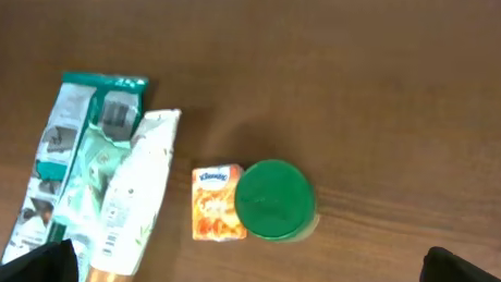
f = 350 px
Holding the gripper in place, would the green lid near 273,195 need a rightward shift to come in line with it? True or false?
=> False
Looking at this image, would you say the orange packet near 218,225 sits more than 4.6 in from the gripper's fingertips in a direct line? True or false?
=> True
